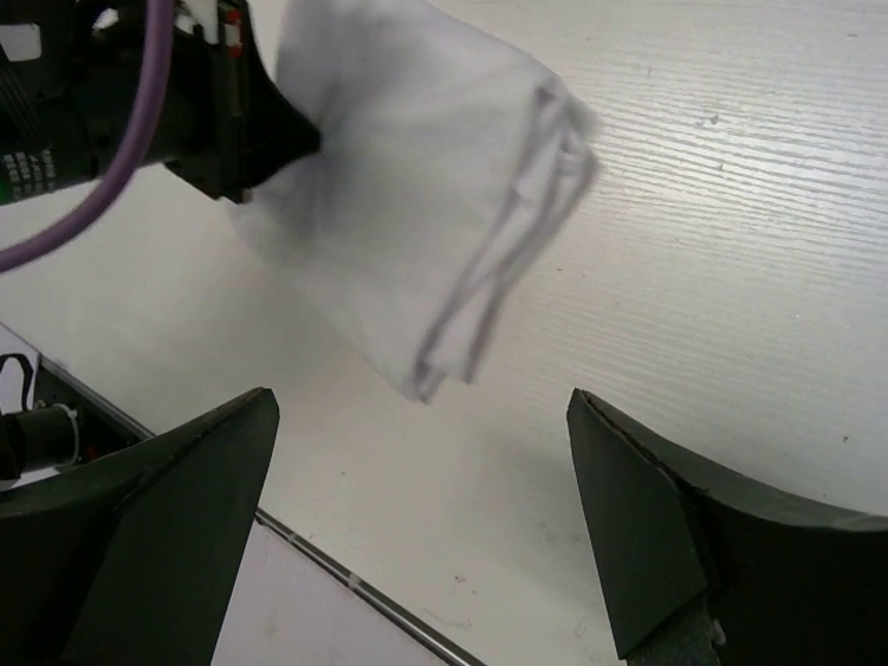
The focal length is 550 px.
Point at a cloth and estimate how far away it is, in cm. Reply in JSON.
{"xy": [451, 167], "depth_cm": 32.7}
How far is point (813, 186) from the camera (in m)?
0.235
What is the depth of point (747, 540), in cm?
6.3
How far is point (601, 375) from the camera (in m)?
0.288
